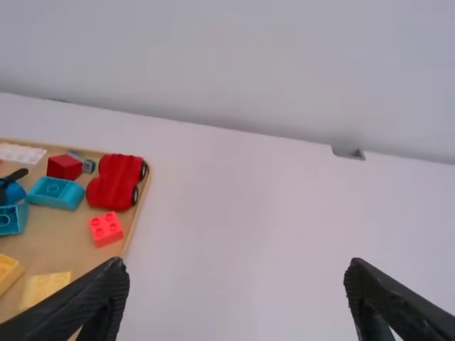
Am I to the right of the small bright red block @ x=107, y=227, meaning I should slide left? yep
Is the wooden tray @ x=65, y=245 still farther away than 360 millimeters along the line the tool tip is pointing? nope
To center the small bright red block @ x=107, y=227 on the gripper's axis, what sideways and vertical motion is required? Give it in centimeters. In the gripper frame, pointing the fingers straight at the small bright red block @ x=107, y=227 calls for a shift of 15.2 centimeters left and 13.3 centimeters down.
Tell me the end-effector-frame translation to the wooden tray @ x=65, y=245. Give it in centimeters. Measured from the fingertips in gripper coordinates, the wooden tray @ x=65, y=245 lies 20.2 centimeters left, 15.0 centimeters down and 18.7 centimeters forward.
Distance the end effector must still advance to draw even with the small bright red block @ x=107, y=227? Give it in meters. The small bright red block @ x=107, y=227 is 0.200 meters ahead.
